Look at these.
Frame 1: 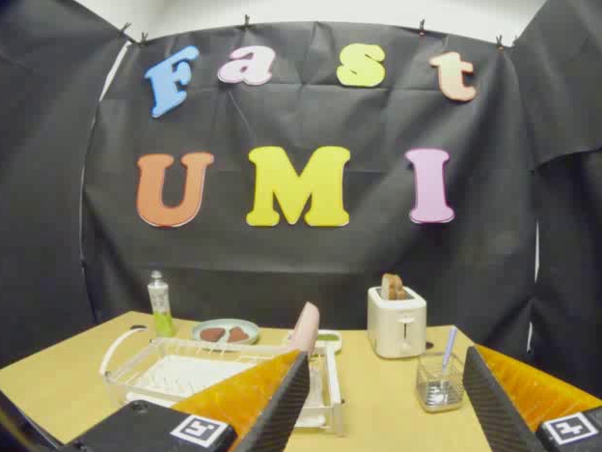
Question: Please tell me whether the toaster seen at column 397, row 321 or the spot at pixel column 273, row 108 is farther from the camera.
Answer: For the toaster seen at column 397, row 321 versus the spot at pixel column 273, row 108, the deeper object is the spot at pixel column 273, row 108.

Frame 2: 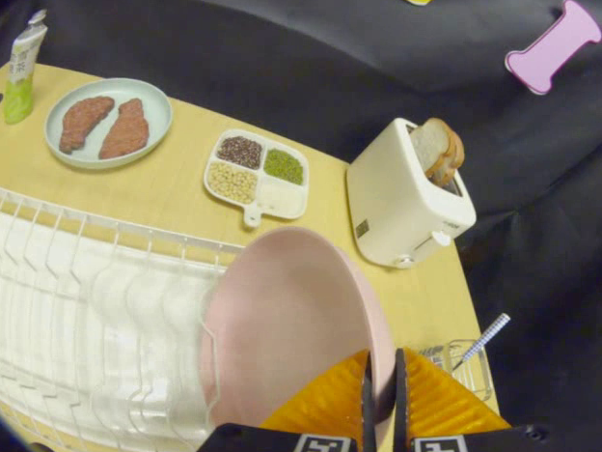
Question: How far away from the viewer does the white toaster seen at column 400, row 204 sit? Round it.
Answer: Along the camera's viewing axis, the white toaster seen at column 400, row 204 is 0.40 m out.

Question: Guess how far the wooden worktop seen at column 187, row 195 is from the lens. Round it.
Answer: The estimated depth of the wooden worktop seen at column 187, row 195 from the camera is 0.43 m.

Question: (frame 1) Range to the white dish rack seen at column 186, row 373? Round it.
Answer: Along the camera's viewing axis, the white dish rack seen at column 186, row 373 is 0.58 m out.

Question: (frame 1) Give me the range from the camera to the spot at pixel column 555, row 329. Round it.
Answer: The range from the camera to the spot at pixel column 555, row 329 is 0.73 m.

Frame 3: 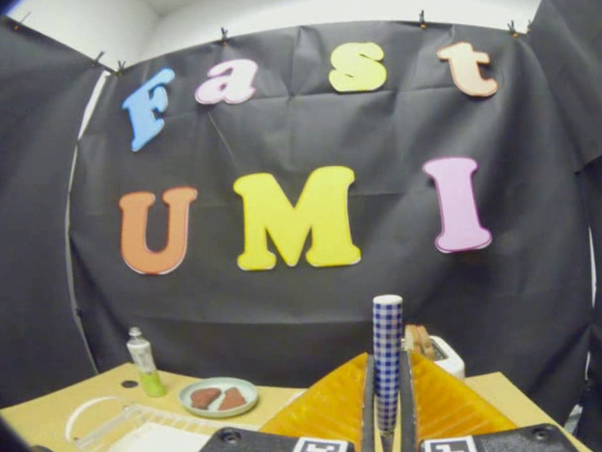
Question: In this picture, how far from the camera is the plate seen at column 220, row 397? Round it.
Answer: The camera is separated from the plate seen at column 220, row 397 by 0.65 m.

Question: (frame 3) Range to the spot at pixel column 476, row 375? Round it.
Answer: The spot at pixel column 476, row 375 lies at roughly 0.68 m from the camera.

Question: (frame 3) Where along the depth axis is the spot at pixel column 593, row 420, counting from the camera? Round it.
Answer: From the look of it, the spot at pixel column 593, row 420 is 0.44 m from the camera.

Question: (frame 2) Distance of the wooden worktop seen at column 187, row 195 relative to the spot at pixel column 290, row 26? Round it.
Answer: The distance from the spot at pixel column 290, row 26 to the wooden worktop seen at column 187, row 195 is 0.36 m.

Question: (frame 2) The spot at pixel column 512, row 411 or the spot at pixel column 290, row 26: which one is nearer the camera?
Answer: Comparing the spot at pixel column 512, row 411 and the spot at pixel column 290, row 26, the smaller distance from the camera belongs to the spot at pixel column 290, row 26.

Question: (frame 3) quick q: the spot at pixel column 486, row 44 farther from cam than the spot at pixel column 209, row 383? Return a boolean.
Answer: True

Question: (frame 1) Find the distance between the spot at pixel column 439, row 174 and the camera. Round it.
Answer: The spot at pixel column 439, row 174 sits 1.01 m from the camera.

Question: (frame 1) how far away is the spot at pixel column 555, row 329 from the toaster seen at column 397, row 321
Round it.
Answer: A string stretched from the toaster seen at column 397, row 321 to the spot at pixel column 555, row 329 would measure 0.64 m.

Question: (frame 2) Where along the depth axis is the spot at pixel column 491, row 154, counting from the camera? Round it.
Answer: The range from the camera to the spot at pixel column 491, row 154 is 0.67 m.

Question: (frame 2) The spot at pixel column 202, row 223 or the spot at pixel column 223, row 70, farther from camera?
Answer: Of the spot at pixel column 202, row 223 and the spot at pixel column 223, row 70, the camera is farther from the spot at pixel column 223, row 70.

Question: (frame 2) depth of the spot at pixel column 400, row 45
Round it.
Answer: The spot at pixel column 400, row 45 lies at roughly 0.46 m from the camera.

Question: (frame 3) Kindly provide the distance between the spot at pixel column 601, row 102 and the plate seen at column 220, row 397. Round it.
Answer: The Euclidean distance from the spot at pixel column 601, row 102 to the plate seen at column 220, row 397 measures 1.33 m.

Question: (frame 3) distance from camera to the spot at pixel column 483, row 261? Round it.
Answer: The spot at pixel column 483, row 261 sits 0.73 m from the camera.

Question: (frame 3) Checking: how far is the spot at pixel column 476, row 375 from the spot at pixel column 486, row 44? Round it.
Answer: Taking depth into account, the spot at pixel column 476, row 375 and the spot at pixel column 486, row 44 are 1.35 m apart.

